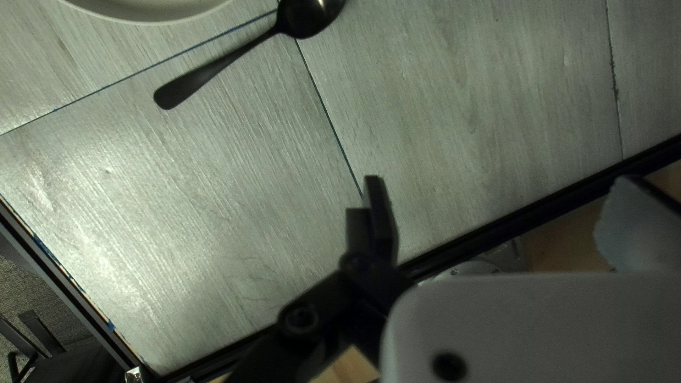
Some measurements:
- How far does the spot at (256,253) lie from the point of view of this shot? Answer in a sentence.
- In this image, the depth of the spot at (256,253) is roughly 41.9 cm.
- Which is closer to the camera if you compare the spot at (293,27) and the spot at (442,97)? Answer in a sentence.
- Of the spot at (293,27) and the spot at (442,97), the camera is closer to the spot at (293,27).
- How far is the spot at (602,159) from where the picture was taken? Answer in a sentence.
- The spot at (602,159) appears at a camera distance of 45.7 cm.
